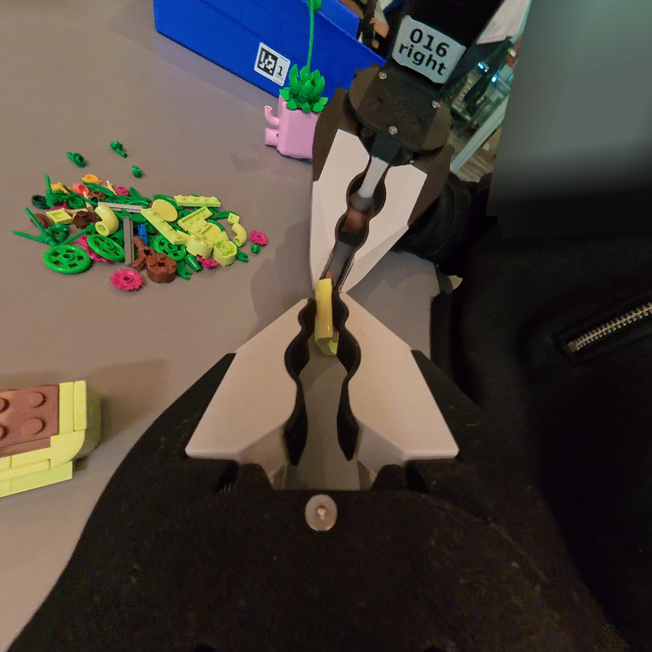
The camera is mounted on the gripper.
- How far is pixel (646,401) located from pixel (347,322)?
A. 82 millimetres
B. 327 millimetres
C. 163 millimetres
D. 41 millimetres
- C
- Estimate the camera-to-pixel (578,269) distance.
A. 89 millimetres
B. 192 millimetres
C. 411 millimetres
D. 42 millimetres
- B
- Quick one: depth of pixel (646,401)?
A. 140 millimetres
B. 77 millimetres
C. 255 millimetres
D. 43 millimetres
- A
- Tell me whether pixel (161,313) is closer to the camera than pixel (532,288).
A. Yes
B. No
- A
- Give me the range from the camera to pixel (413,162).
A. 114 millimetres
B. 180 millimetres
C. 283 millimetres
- B
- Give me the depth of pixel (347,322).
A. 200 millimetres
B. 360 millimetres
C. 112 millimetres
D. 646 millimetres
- C
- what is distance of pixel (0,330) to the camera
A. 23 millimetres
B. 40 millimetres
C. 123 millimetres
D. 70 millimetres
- C
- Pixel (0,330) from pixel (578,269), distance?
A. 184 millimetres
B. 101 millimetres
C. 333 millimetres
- C
